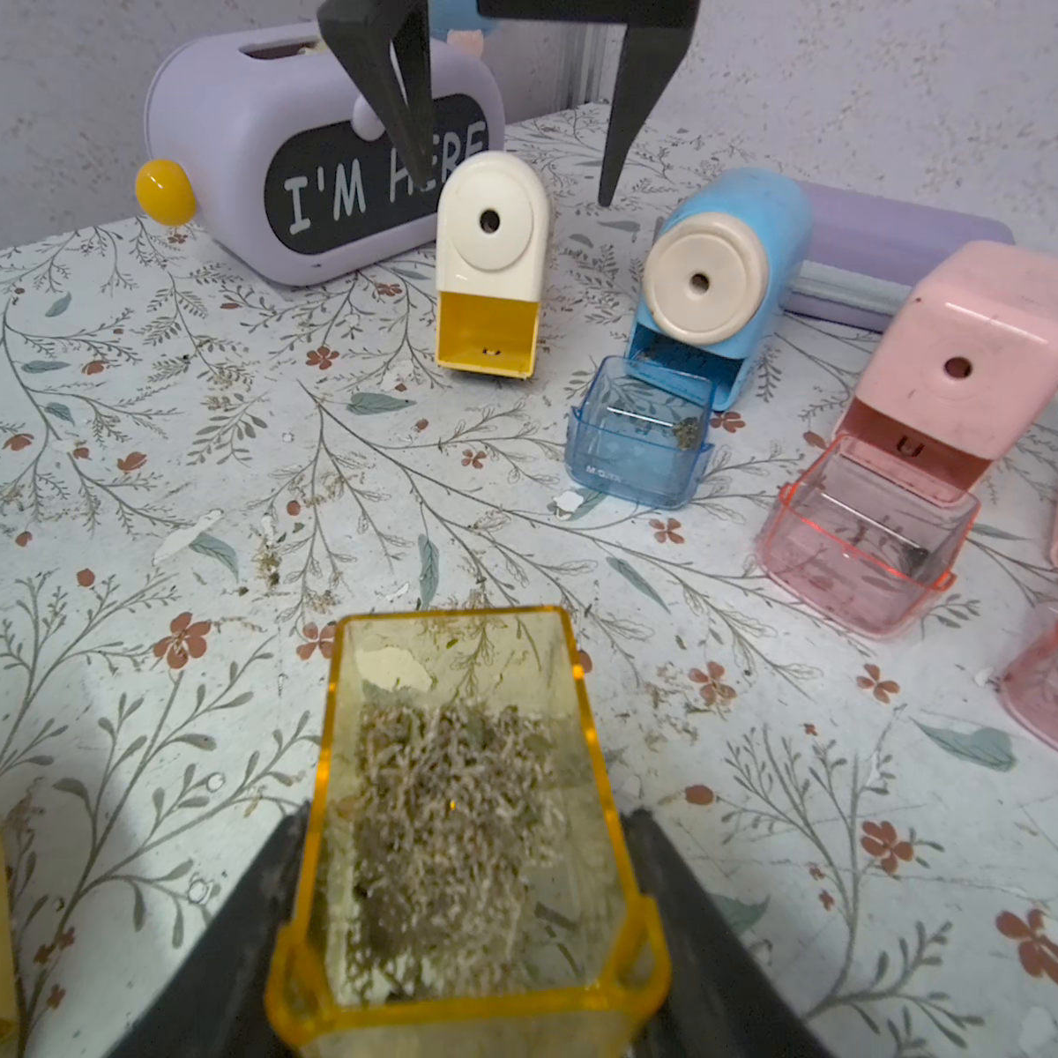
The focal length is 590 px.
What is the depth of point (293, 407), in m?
0.287
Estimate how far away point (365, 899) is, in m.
0.075
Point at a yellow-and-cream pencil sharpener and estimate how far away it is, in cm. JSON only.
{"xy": [495, 207], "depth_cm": 22.8}
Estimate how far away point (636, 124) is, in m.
0.214
